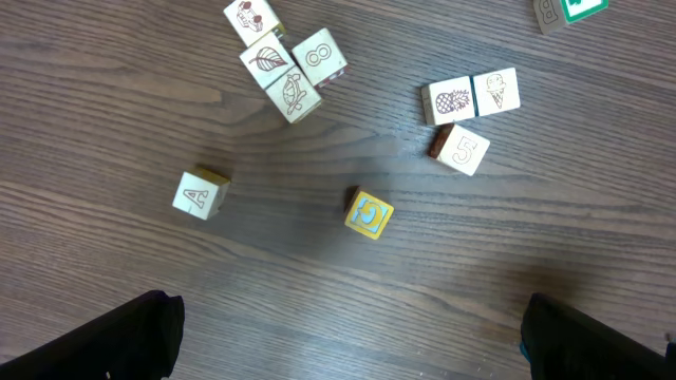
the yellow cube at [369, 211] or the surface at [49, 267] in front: The yellow cube at [369, 211]
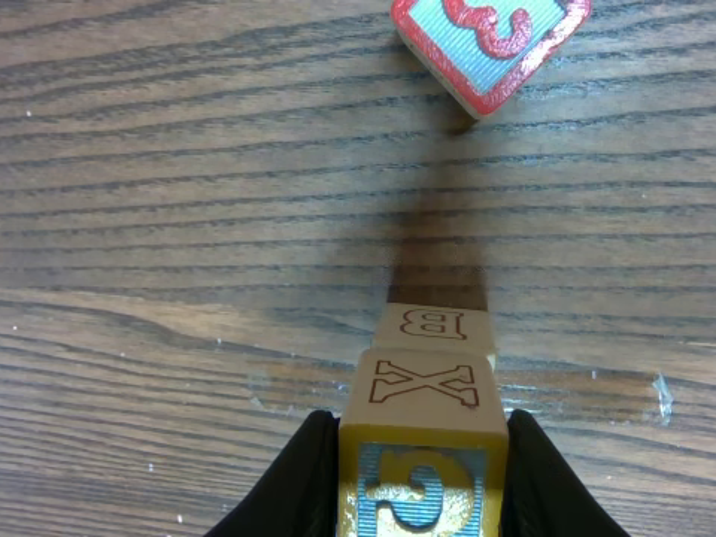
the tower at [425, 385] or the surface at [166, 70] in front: The tower at [425, 385]
